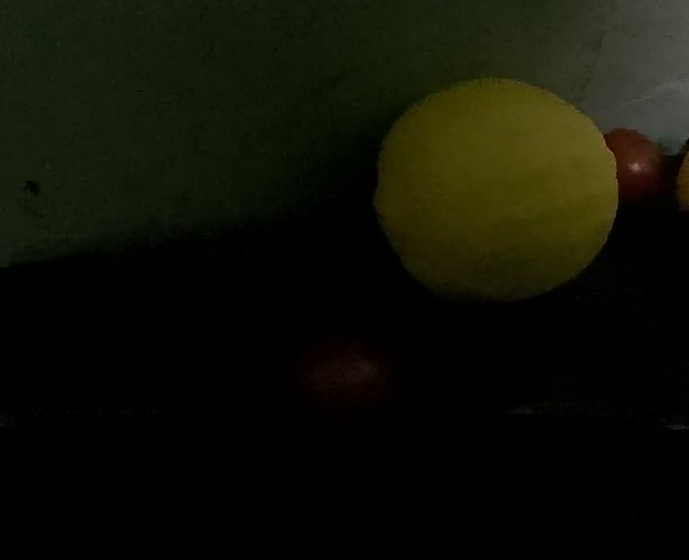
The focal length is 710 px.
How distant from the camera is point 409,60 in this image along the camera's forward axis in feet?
0.51

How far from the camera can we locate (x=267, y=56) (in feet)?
0.47

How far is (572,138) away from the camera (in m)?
0.14

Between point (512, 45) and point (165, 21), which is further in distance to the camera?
point (512, 45)

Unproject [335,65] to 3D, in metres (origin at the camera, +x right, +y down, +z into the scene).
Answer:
(-0.002, -0.047, 0.151)

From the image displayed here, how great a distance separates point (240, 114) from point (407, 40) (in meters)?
0.04

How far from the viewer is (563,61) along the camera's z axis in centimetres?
16.4

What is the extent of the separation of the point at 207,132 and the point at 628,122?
4.59 inches

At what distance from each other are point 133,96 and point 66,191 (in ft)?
0.11

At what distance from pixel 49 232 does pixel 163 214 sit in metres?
0.03

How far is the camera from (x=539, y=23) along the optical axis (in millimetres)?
152

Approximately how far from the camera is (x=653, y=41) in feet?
0.53

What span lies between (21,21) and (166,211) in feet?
0.22

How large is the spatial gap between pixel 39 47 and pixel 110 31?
0.01 meters

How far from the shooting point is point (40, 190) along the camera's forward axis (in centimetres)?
16.0

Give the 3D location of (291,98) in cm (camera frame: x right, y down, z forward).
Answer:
(-1.2, -4.1, 15.7)

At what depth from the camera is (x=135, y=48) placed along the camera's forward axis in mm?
135

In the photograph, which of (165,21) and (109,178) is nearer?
(165,21)

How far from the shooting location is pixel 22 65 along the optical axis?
5.12 inches

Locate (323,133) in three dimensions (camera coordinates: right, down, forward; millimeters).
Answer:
(-5, -35, 167)
